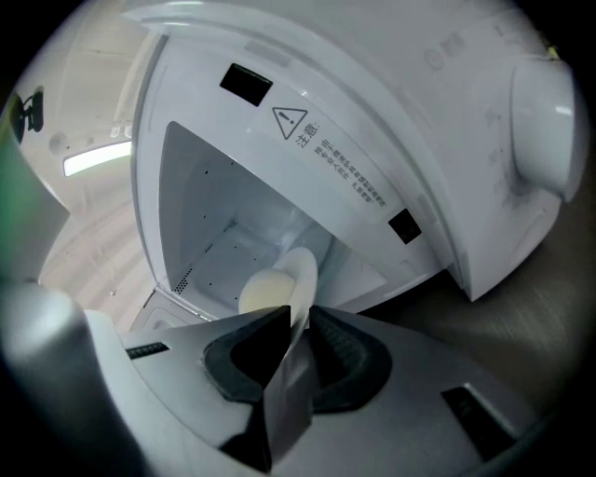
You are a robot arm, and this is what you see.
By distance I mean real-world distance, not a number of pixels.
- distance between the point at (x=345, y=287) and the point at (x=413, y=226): 8.9 cm
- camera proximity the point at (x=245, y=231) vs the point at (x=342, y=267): the point at (x=342, y=267)
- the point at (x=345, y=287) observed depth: 13.3 cm
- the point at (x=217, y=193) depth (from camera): 23.0 cm
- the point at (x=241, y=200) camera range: 35.1 cm
